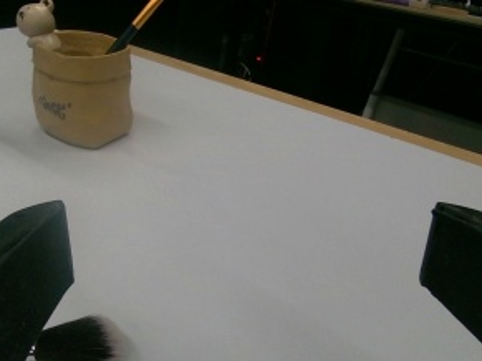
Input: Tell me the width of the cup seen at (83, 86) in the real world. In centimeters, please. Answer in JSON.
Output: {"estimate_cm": 7.8}
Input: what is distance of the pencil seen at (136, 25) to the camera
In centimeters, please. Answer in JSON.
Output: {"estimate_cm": 28.9}
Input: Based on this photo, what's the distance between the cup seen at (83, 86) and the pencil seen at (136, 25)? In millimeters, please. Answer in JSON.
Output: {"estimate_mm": 68}
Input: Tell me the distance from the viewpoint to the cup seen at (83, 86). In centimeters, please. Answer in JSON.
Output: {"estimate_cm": 27.2}
